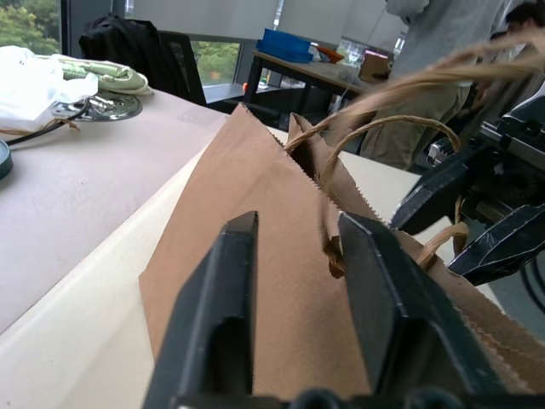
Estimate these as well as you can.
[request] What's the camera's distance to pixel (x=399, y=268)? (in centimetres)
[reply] 7.1 cm.
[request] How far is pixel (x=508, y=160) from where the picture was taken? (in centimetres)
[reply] Pixel (x=508, y=160) sits about 16.6 cm away.
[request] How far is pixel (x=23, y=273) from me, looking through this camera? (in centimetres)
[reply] Depth: 21.9 cm.
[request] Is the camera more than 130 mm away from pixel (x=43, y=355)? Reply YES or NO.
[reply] YES
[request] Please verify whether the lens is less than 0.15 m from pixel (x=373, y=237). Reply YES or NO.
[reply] YES
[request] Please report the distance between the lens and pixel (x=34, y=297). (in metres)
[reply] Its depth is about 0.206 m.
